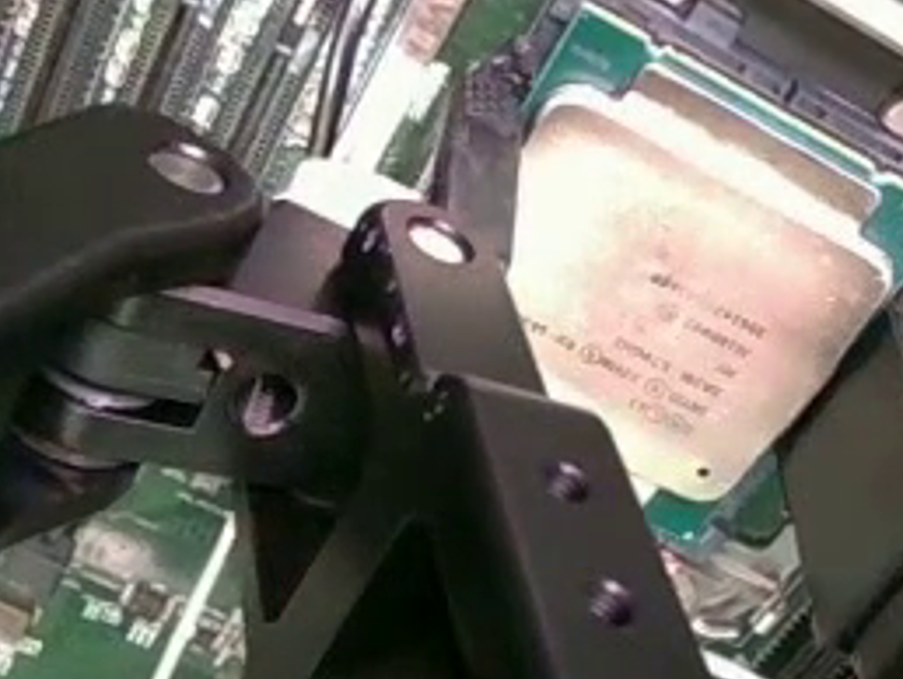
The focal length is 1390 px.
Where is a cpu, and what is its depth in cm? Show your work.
Location: (694, 309)
Endpoints: (520, 152), (825, 381)
Size in the image = sqrt((825 - 520)^2 + (381 - 152)^2) = 381 px
Actual size: about 4.2 cm
Distance from the camera = focal length * actual size / size in the image = 1390 * 4.2 / 381 = 15.3 cm
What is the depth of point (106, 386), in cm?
10.2
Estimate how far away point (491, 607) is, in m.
0.08
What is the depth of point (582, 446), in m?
0.09
